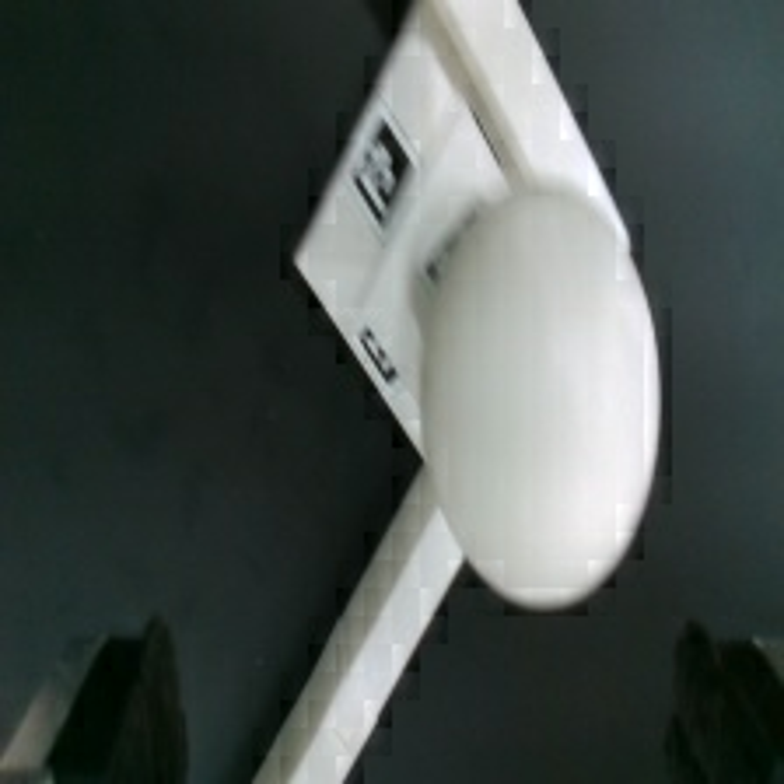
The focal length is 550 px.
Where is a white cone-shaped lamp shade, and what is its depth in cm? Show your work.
Pixel: (540, 372)
Edges: (425, 400), (656, 400)
Size in pixels = 656 - 425 = 231 px
True size: about 5.8 cm
Distance from the camera = focal length * true size / size in pixels = 550 * 5.8 / 231 = 13.8 cm
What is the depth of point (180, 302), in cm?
24.7
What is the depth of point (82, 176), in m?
0.231
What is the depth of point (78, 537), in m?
0.258
